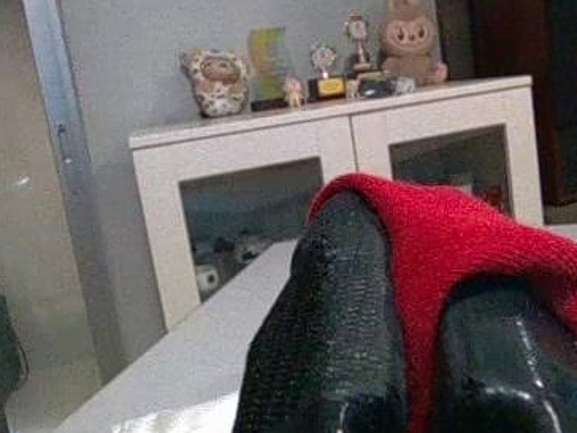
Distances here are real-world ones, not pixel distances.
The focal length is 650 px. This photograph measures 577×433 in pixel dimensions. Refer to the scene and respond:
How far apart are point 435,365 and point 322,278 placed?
0.014m

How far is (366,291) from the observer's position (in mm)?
64

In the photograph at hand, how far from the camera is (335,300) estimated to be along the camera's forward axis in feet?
0.207

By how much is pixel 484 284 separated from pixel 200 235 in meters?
1.069

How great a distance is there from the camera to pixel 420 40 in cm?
141.7

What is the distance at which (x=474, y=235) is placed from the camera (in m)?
0.066

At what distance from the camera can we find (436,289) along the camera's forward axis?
6.4 cm

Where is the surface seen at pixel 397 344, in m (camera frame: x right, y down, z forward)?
(0.010, 0.012, 0.061)

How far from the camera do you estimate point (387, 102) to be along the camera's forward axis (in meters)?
1.125

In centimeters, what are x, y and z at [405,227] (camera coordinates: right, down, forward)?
(1.3, 0.1, 7.1)

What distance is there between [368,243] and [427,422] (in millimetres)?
20

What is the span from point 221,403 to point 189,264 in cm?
67.1

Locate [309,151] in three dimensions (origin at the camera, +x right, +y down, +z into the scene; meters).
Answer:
(0.037, -0.112, 1.105)

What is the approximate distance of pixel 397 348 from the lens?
0.199 feet

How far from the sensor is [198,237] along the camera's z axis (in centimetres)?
111.9

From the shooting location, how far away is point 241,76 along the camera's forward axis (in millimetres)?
1370
